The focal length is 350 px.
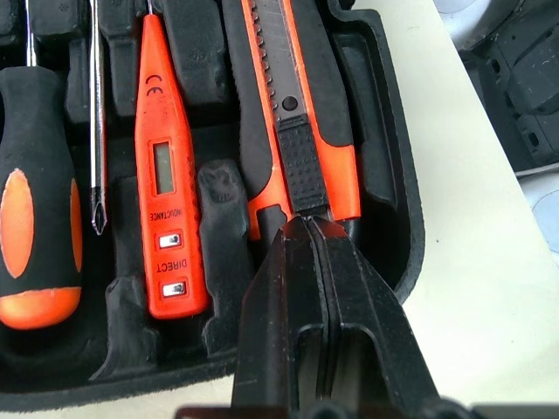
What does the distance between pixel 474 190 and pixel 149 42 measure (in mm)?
134

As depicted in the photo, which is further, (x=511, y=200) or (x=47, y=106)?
(x=511, y=200)

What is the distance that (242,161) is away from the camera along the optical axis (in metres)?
0.113

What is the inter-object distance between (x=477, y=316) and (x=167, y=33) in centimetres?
15.0

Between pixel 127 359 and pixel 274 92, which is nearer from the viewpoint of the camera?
pixel 127 359

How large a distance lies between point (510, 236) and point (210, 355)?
11.9cm

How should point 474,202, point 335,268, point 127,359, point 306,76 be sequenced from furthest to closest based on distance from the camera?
point 474,202 > point 306,76 > point 127,359 > point 335,268

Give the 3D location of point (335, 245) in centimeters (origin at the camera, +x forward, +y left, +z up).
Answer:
(8.2, -1.4, -0.8)

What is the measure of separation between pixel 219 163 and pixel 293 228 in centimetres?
3.5

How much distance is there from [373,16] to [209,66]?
6.0cm

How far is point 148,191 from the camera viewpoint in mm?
105

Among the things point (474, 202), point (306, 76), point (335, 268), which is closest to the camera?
point (335, 268)

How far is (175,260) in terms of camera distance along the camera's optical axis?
0.099 metres

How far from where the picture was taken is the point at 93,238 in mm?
111

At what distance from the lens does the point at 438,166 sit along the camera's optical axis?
13.7 cm

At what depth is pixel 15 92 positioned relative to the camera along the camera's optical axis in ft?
0.360

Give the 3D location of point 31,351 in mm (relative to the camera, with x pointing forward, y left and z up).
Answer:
(96, 69, -39)

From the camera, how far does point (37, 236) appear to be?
97 mm

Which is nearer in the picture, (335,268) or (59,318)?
(335,268)

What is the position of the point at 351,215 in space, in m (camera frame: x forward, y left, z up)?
(0.103, -0.022, -0.001)

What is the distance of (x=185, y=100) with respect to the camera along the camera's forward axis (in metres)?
0.119

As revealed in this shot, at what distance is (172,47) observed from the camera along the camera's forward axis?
117 millimetres
